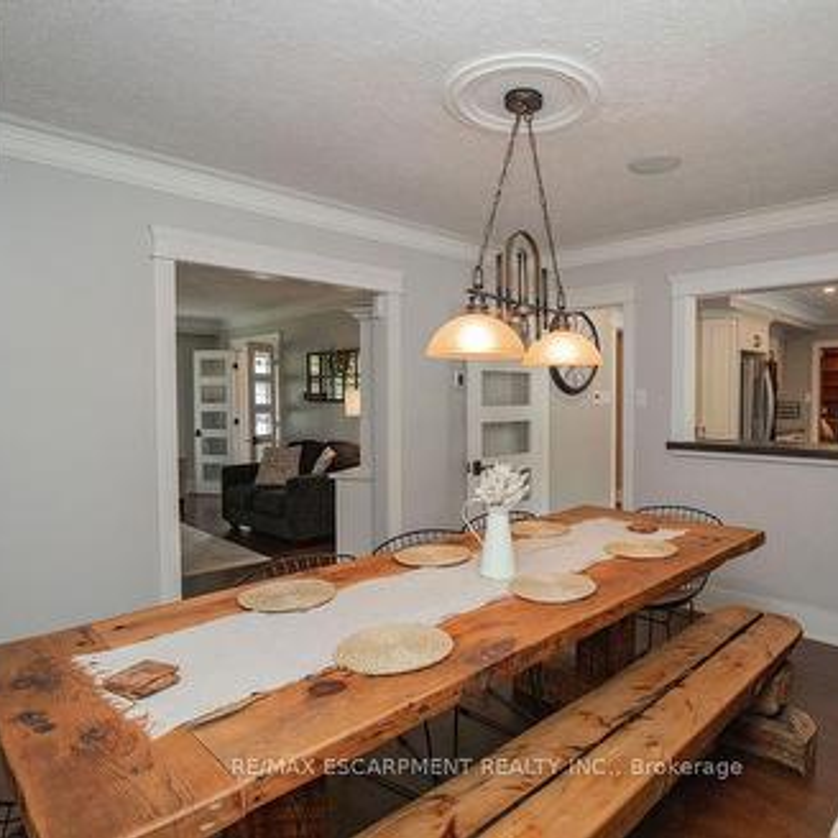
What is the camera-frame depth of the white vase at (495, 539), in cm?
207.2
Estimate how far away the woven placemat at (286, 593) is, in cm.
188.2
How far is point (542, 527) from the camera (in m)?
2.81
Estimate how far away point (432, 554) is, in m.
2.34
